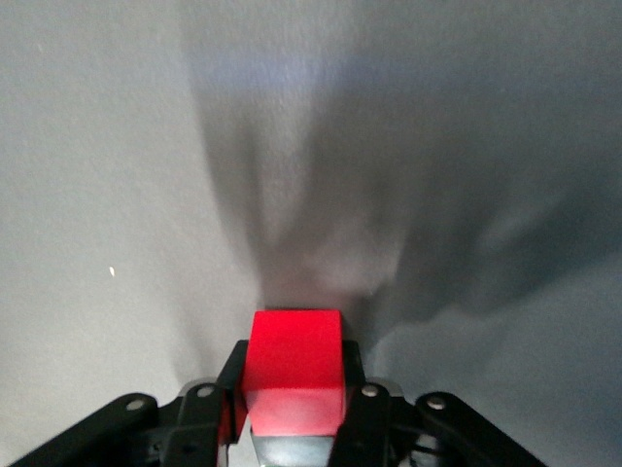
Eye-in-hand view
**Question:** What is the depth value of the red cube at pixel 293,370?
**Answer:** 133mm

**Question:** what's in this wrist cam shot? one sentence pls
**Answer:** A black robot gripper holds a red block over a plain grey surface, with the gripper's shadow spread across it.

**Question:** Depth estimate for point 182,112, please.
**Answer:** 118mm

**Question:** Please compare point 107,371 and point 418,253 and say which is nearer to the camera.
**Answer:** Point 418,253

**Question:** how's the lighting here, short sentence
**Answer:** It's dim and uneven, with soft dark shadows across the grey surface.

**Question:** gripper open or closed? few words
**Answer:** closed on a red block

